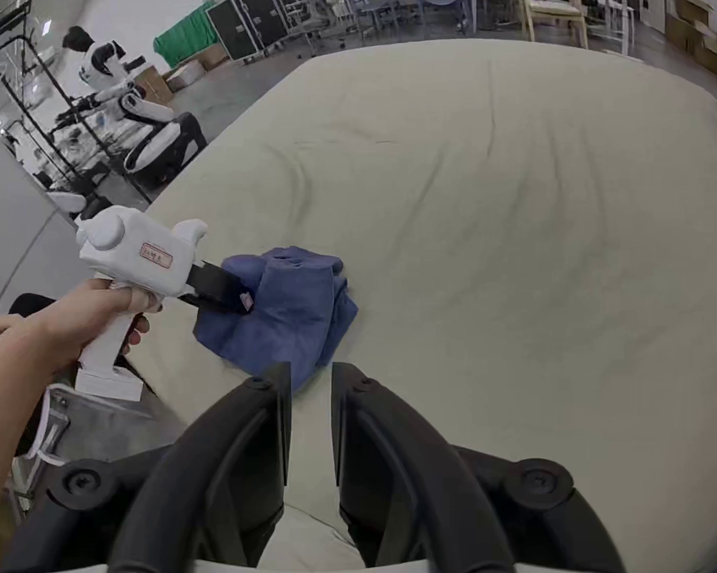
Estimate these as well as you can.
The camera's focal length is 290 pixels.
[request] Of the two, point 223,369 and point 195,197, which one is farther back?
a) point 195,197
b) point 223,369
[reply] a
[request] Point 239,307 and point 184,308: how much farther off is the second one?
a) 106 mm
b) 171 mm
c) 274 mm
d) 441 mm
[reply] a
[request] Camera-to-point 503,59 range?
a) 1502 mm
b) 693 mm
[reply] b
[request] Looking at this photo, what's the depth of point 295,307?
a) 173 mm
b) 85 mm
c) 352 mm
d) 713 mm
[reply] c
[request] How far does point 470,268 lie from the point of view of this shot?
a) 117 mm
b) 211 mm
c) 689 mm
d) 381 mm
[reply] d
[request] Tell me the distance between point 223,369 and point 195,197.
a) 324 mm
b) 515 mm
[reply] b
